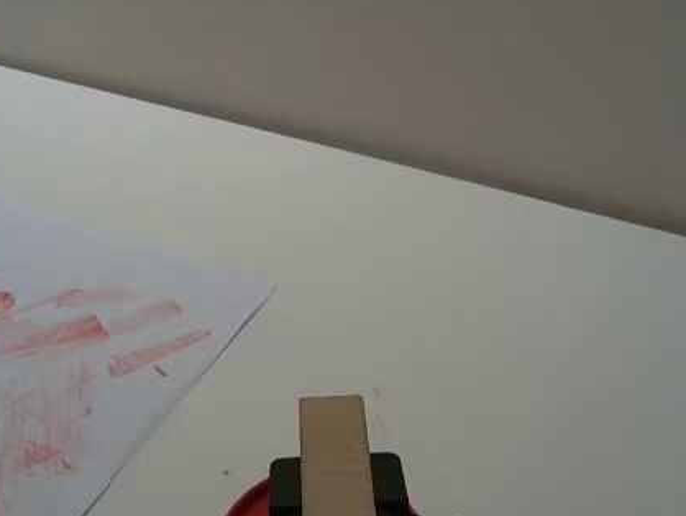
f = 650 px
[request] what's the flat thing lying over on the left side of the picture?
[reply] a sheet of white paper
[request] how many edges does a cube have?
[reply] twelve edges
[request] At what distance from the camera does the spot at pixel 10,410 appear?
[reply] Roughly 8.9 in.
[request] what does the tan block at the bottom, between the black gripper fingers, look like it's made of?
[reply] it looks like it's made of wood.
[request] The small pale-wood stamp block at 337,490 is how far from the camera?
[reply] Roughly 5.8 in.
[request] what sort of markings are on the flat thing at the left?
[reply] it has smeared, streaky reddish marks on it.
[request] What is the Euclidean distance between the small pale-wood stamp block at 337,490 and the spot at pixel 460,189?
[reply] Roughly 9.5 in.
